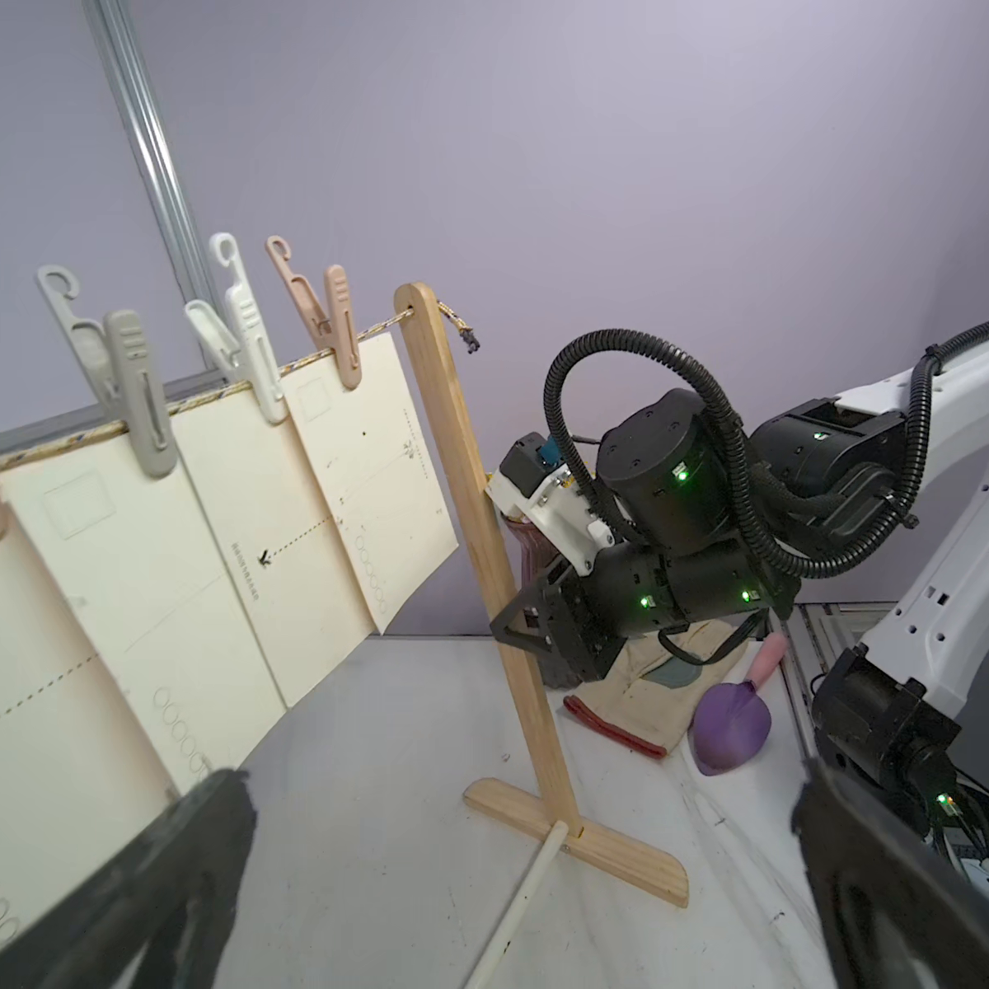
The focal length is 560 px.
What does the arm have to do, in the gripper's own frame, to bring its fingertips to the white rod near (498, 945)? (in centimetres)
left: 2.7 centimetres, down: 40.9 centimetres, forward: 17.4 centimetres

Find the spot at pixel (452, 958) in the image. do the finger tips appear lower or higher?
higher

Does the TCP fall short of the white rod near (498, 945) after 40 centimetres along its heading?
no

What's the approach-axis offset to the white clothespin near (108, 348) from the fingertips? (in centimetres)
14.1 centimetres

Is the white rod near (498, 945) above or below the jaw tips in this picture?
below

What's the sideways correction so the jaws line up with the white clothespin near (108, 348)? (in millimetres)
left: 155 millimetres

